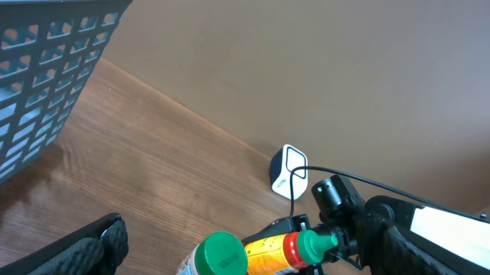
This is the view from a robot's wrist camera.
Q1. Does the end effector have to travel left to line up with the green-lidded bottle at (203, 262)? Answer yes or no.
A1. yes

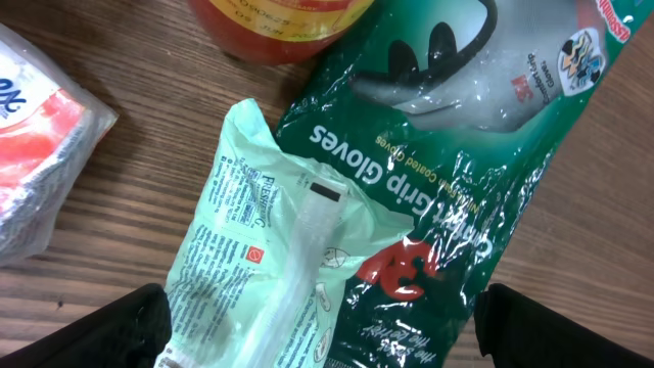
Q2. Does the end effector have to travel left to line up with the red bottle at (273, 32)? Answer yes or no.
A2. yes

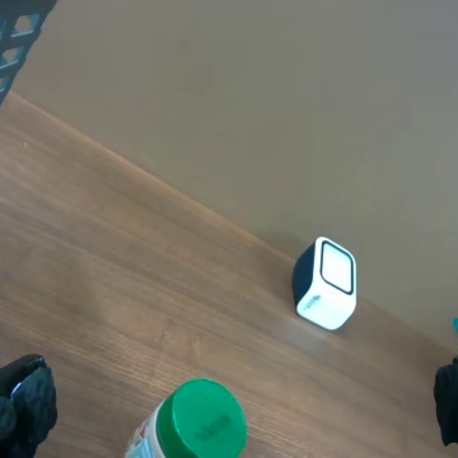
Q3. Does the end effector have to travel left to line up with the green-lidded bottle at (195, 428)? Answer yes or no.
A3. yes

